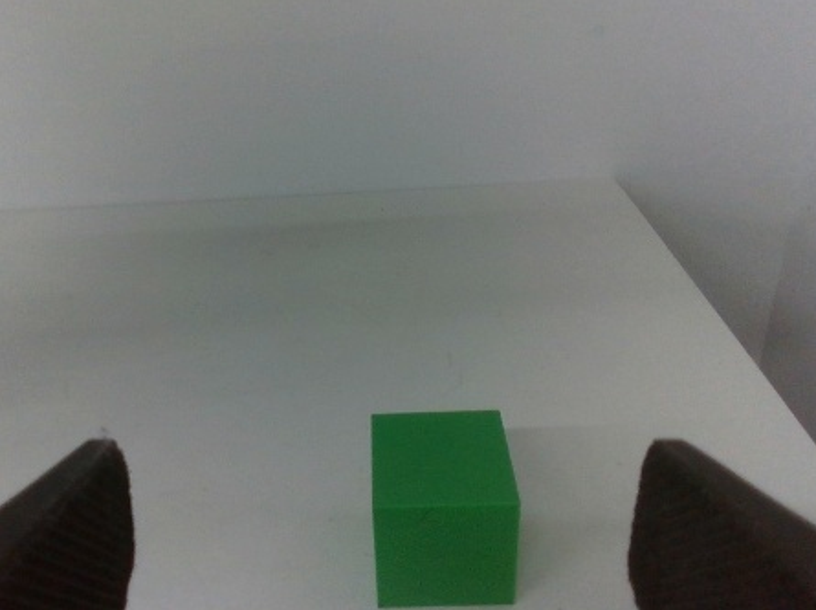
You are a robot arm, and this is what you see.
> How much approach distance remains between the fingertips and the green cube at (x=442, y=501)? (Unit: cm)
approx. 14.3 cm
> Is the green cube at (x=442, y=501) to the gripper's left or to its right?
right
